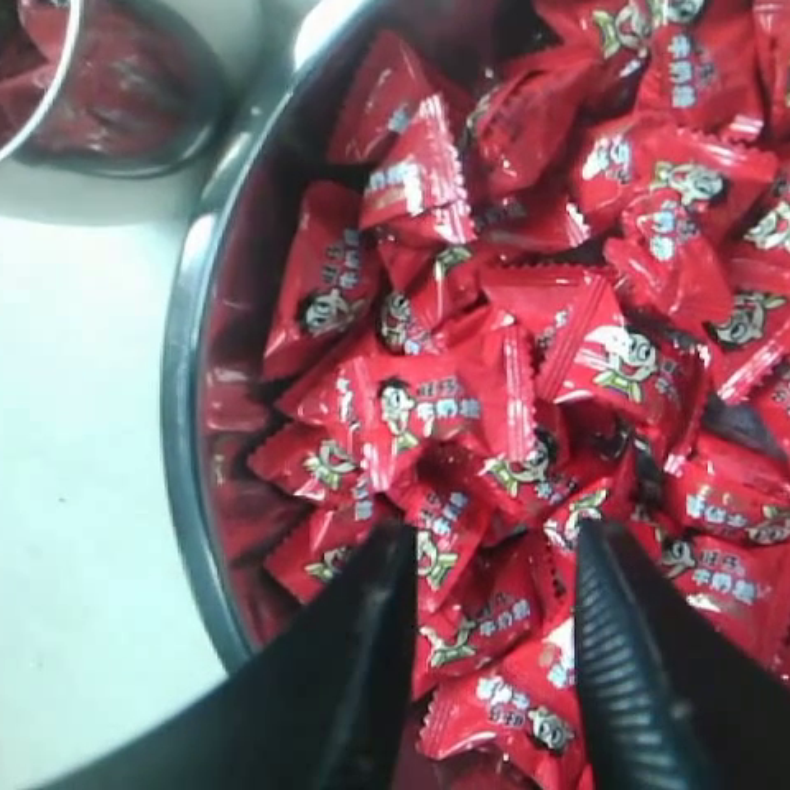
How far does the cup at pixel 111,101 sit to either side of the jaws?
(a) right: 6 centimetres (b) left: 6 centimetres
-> (b) left: 6 centimetres
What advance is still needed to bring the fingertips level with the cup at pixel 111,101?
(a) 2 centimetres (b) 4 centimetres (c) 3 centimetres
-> (b) 4 centimetres
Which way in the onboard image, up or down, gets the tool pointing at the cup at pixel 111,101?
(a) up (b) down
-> (a) up
